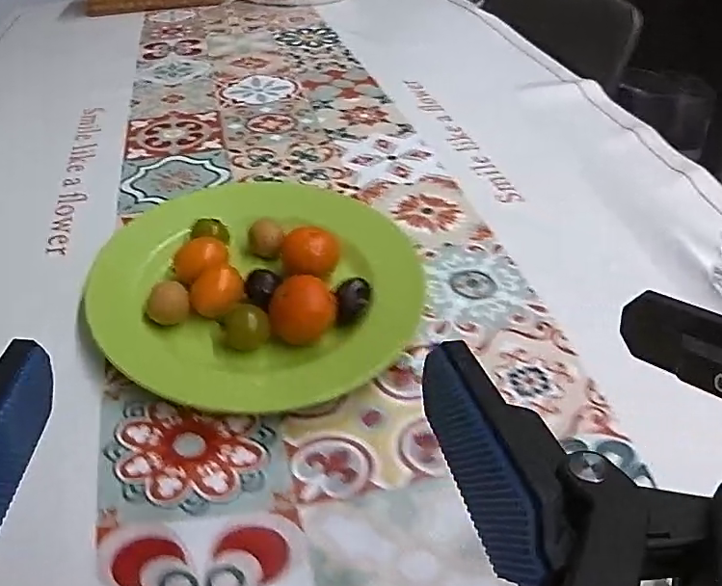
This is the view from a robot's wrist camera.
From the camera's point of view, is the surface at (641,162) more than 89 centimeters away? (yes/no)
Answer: No
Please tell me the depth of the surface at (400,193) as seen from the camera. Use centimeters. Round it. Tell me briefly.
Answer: In camera coordinates, the surface at (400,193) has a depth of 50 centimeters.
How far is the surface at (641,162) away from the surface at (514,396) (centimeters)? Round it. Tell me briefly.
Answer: The 3D distance between the surface at (641,162) and the surface at (514,396) comes to 36 centimeters.
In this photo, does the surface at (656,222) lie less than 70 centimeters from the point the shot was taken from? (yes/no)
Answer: Yes
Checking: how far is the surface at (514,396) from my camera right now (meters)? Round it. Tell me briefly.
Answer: In this image, the depth of the surface at (514,396) is roughly 0.34 meters.
